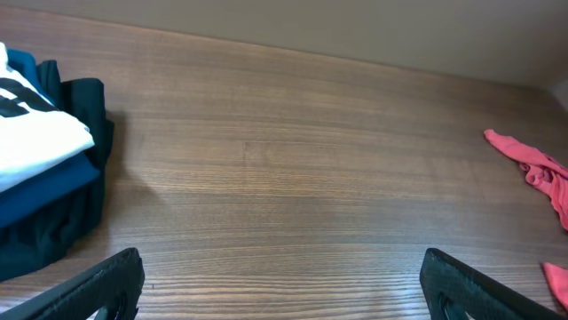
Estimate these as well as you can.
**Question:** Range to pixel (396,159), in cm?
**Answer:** Approximately 56.3 centimetres.

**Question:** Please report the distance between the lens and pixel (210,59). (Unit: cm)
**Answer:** Approximately 59.1 centimetres.

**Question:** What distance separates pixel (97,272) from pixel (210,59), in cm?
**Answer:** Approximately 57.9 centimetres.

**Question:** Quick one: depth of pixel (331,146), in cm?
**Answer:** Approximately 54.2 centimetres.

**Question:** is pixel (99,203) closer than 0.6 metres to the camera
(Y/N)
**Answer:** Y.

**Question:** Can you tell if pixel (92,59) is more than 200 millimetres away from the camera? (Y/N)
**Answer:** Y.

